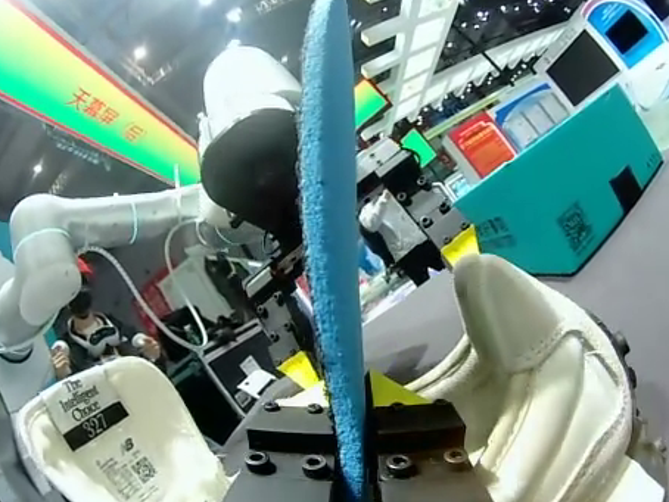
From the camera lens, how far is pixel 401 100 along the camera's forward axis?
7888 millimetres

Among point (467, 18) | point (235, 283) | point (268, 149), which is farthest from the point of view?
point (467, 18)

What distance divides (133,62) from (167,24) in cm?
92.5

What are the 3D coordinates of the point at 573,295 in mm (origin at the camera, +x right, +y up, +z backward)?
(225, -40, -229)

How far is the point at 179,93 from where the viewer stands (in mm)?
5320

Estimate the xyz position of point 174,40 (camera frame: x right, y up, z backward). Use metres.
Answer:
(-2.986, 3.844, -4.194)

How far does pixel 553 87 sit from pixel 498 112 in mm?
1692

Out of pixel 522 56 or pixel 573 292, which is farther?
pixel 522 56

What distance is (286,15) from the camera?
491.4cm

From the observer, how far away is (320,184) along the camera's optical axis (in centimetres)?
6.7

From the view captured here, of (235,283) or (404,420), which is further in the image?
(235,283)

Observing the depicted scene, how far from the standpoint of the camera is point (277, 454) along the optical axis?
6.9cm

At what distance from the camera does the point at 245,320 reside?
263.4 cm

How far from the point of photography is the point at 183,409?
0.400 ft

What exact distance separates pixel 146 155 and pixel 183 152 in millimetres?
879

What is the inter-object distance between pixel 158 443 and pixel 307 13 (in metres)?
7.065

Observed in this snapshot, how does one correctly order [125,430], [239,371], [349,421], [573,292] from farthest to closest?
[239,371] → [573,292] → [125,430] → [349,421]

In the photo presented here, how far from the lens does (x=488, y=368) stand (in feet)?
0.339

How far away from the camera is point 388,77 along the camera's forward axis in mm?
7407

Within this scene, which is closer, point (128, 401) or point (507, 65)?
point (128, 401)

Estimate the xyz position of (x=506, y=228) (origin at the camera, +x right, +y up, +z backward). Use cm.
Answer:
(21.5, 2.9, -35.1)

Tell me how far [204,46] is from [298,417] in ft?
21.646

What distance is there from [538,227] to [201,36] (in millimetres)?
6388
